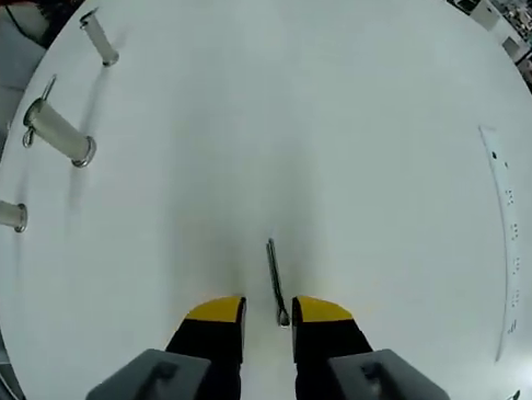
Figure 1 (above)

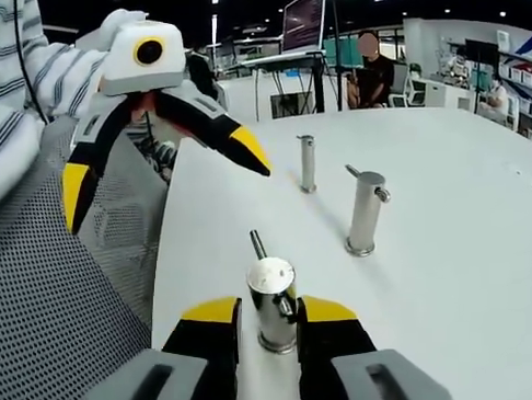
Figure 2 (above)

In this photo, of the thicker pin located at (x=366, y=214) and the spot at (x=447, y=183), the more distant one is the spot at (x=447, y=183).
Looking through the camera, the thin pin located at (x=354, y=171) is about 6.5 inches away.
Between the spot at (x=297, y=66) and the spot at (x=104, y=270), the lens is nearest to the spot at (x=104, y=270).
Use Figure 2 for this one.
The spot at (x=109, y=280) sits 6.4 inches from the camera.
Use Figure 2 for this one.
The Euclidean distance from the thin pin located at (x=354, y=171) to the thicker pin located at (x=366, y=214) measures 1.3 inches.
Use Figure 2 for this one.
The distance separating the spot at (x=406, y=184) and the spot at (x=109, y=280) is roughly 13.3 inches.
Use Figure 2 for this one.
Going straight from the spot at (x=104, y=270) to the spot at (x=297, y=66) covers 30.3 inches.
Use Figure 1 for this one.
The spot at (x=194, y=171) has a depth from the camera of 5.5 inches.
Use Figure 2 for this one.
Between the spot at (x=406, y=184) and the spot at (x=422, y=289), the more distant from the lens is the spot at (x=406, y=184).
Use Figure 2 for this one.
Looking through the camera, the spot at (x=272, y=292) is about 3.3 inches away.
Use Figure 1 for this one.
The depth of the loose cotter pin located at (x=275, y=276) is 5.1 inches.
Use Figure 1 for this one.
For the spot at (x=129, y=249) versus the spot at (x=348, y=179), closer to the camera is the spot at (x=129, y=249).
